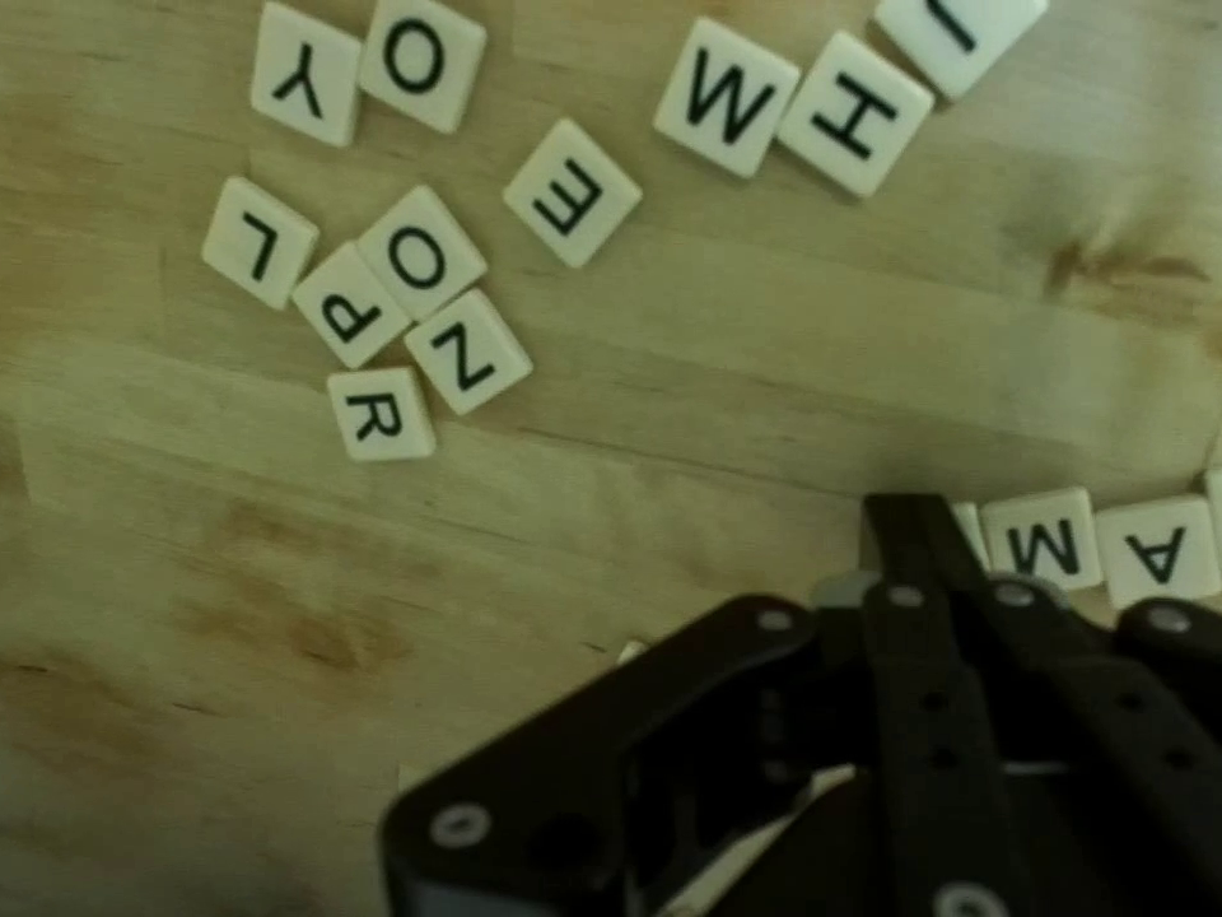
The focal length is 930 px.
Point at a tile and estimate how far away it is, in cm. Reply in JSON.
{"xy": [574, 195], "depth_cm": 16.2}
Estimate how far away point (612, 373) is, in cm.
17.7
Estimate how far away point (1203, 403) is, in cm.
15.7
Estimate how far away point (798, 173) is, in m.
0.16
